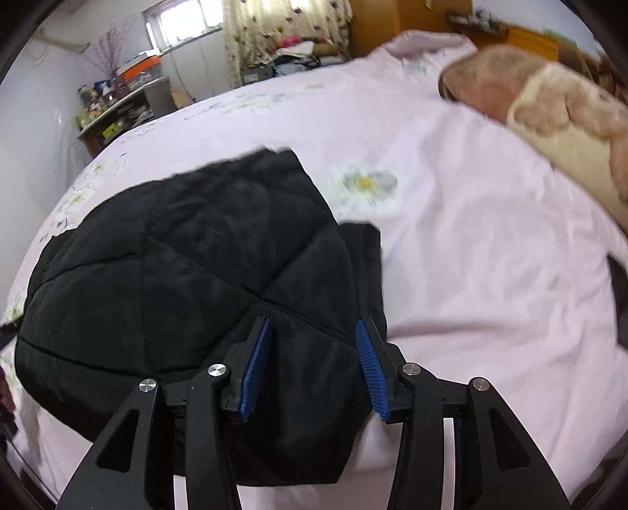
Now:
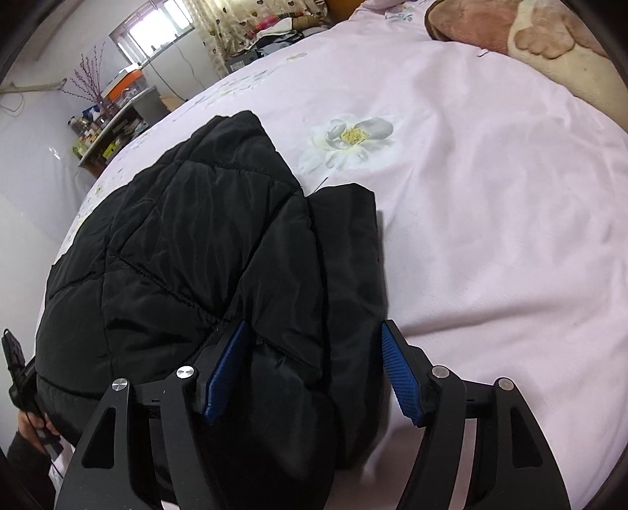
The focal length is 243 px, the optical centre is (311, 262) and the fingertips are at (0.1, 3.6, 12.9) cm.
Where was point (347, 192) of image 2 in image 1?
[366, 230]
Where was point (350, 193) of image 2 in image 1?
[368, 231]
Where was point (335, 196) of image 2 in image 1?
[358, 232]
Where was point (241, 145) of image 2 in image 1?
[287, 175]
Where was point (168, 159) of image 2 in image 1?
[218, 171]
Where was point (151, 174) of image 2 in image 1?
[199, 179]
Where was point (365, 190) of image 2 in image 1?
[375, 230]
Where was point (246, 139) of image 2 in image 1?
[291, 171]
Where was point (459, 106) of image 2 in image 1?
[452, 172]
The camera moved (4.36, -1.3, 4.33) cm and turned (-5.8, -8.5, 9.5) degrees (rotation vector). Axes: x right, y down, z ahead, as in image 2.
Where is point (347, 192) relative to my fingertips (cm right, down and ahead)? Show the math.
Same point in image 1: (366, 230)
Lens distortion: small
With the camera's turn undone = (366, 230) rotated by (5.8, 8.5, -9.5) degrees = (398, 190)
Parallax in x = 398 − 347 = 51 px
Pixels from centre = 398 − 311 = 87 px
Depth = (focal length × move right − pixels from centre × move ahead) / parallax = (243 × 4.36 − 87 × 4.33) / 51 = (1059.48 − 376.71) / 51 = 682.77 / 51 = 13.4 cm
Right of the camera ≈ 2.1 cm
Down from the camera ≈ -4.1 cm
Offset = (right, down, depth) − fingertips = (2.1, -4.1, 13.4) − (0.1, 3.6, 12.9) = (2.0, -7.7, 0.5) cm
Would the fingertips close on that exact spot? no
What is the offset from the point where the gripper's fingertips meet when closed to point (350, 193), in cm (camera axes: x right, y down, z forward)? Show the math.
Same point in image 1: (368, 231)
Lens distortion: small
With the camera's turn undone = (368, 231) rotated by (5.8, 8.5, -9.5) degrees = (401, 191)
Parallax in x = 401 − 350 = 51 px
Pixels from centre = 401 − 311 = 90 px
Depth = (focal length × move right − pixels from centre × move ahead) / parallax = (243 × 4.36 − 90 × 4.33) / 51 = (1059.48 − 389.7) / 51 = 669.78 / 51 = 13.1 cm
Right of the camera ≈ 2.2 cm
Down from the camera ≈ -3.9 cm
Offset = (right, down, depth) − fingertips = (2.2, -3.9, 13.1) − (0.1, 3.6, 12.9) = (2.1, -7.5, 0.2) cm
Would the fingertips close on that exact spot? no
